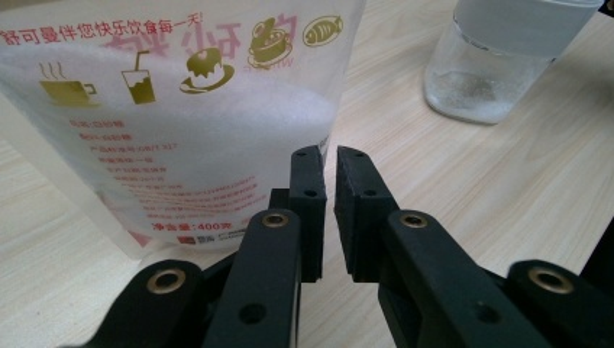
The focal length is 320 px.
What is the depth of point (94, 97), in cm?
8.2
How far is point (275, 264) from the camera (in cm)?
6.2
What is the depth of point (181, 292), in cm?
5.7
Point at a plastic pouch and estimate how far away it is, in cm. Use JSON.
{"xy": [173, 92], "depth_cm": 8.7}
